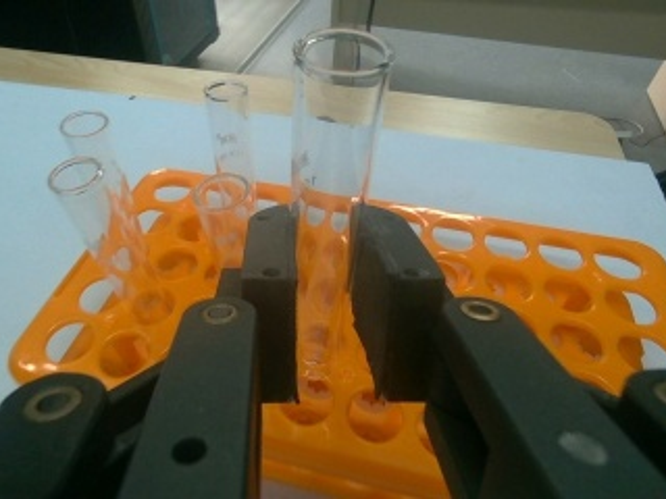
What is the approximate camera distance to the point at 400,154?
1.075 feet

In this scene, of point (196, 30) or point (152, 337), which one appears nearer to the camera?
point (152, 337)

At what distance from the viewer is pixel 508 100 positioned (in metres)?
1.779

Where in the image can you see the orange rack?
(517,281)

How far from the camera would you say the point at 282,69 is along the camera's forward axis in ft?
6.395

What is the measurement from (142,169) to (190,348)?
0.272m

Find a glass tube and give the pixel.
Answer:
(329, 196)

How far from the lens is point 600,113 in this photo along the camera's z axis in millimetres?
1742

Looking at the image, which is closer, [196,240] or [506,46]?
[196,240]

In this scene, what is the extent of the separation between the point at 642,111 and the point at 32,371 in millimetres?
2103

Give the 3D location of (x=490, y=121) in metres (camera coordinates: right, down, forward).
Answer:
(0.133, -0.109, 0.400)

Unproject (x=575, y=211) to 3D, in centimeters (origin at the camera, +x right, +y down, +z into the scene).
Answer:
(14.9, -2.4, 29.4)

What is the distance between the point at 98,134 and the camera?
5.43 inches

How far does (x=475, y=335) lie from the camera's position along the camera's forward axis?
7.2 cm

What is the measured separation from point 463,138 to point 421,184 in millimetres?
100

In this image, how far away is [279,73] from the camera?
6.284 ft

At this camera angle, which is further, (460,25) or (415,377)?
(460,25)

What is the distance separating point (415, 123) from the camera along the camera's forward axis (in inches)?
15.52
